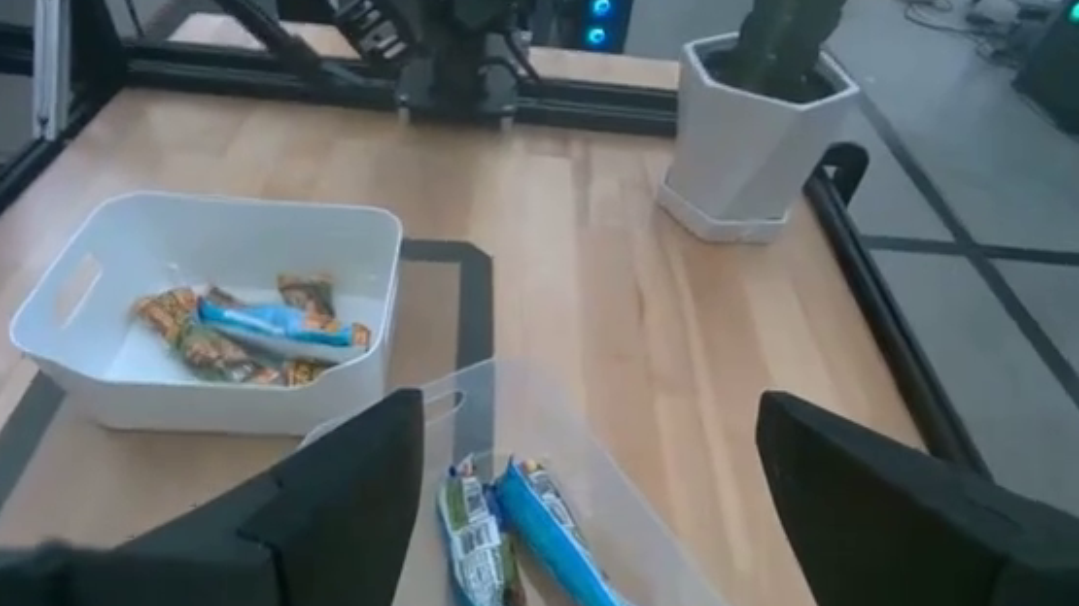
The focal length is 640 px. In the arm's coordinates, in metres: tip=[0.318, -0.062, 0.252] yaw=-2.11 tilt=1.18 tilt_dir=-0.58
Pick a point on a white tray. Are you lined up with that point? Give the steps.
White tray: pixel (160, 239)
Going straight down, the gripper lands: below the picture
Offset right in the picture ≈ -0.255 m
Offset up in the picture ≈ 0.296 m
Picture right, in the arm's axes = (cos(yaw), sin(yaw)) = (cos(-2.11), sin(-2.11)) = (-0.513, -0.858)
Picture up, in the arm's axes = (-sin(yaw), cos(yaw)) = (0.858, -0.513)
Move = offset right · picture right + offset up · picture up = -0.255 · (-0.513, -0.858) + 0.296 · (0.858, -0.513) = (0.385, 0.067) m
Goal = tip + move = (0.318, -0.062) + (0.385, 0.067) = (0.703, 0.005) m
Distance to move = √(0.385² + 0.067²) = 0.391 m
Lined up (within 0.02 m)? 0.391 ≥ 0.02, so no
